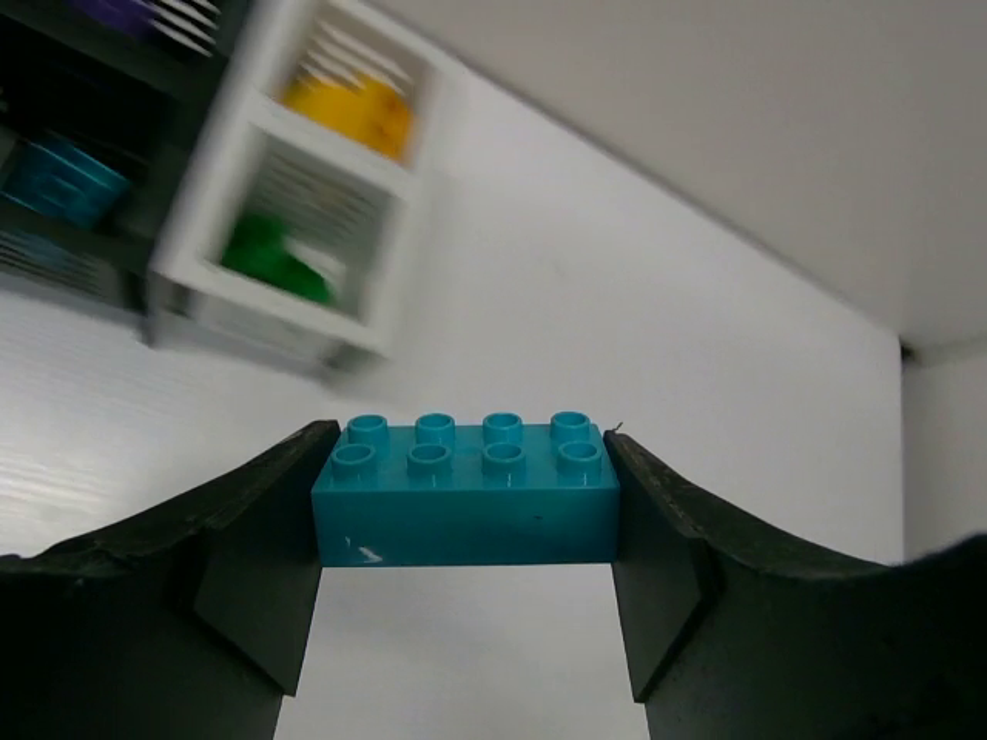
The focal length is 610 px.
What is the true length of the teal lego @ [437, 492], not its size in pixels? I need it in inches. 2.4 in
